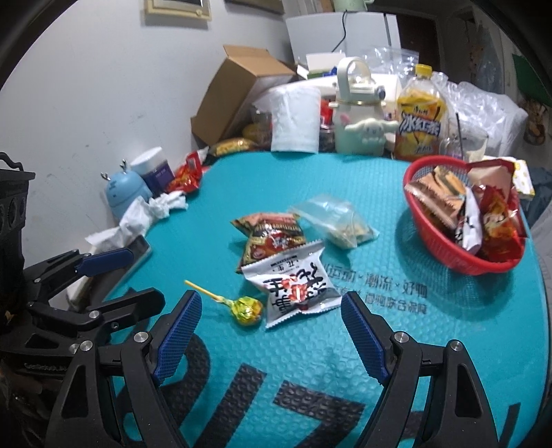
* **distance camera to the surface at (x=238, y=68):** 33.0 cm
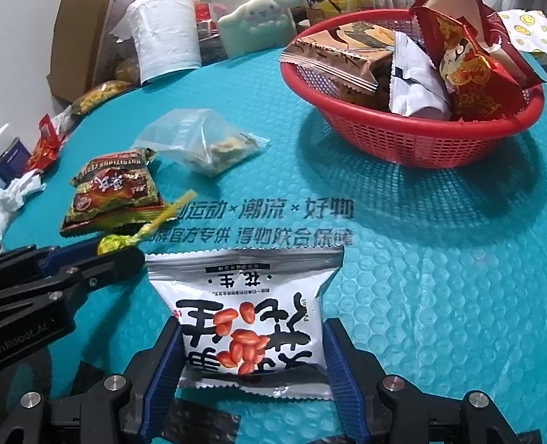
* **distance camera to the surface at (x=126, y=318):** 15.6 cm
